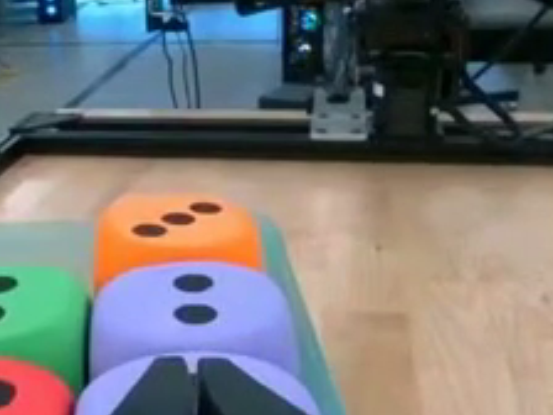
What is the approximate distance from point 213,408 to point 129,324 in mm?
203

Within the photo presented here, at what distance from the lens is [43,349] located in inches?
10.77

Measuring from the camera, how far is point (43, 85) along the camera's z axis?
4392 mm

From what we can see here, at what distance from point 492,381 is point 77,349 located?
220mm

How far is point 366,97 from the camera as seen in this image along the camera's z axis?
2.663 feet

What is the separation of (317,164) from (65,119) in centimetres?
26.3

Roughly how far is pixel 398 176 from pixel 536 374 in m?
0.29

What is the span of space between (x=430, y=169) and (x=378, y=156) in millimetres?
46

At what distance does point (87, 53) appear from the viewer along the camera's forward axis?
4994mm

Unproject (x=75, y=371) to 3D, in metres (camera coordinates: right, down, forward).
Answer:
(-0.072, 0.059, 0.278)

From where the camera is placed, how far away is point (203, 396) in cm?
9.7

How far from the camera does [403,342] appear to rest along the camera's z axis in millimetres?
447

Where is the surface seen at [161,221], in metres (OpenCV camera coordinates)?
(-0.056, 0.006, 0.380)

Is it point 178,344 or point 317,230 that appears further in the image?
point 317,230

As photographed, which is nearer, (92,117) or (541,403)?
(541,403)

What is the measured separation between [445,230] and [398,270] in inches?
3.01

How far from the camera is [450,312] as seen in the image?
0.48m

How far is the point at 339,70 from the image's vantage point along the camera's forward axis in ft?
2.56

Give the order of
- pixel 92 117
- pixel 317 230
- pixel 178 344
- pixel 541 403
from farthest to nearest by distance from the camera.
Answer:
1. pixel 92 117
2. pixel 317 230
3. pixel 541 403
4. pixel 178 344

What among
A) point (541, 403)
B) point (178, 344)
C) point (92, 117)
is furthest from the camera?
point (92, 117)

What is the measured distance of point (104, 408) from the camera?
234 millimetres

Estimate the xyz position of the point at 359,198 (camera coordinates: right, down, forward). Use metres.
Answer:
(0.060, -0.006, 0.646)
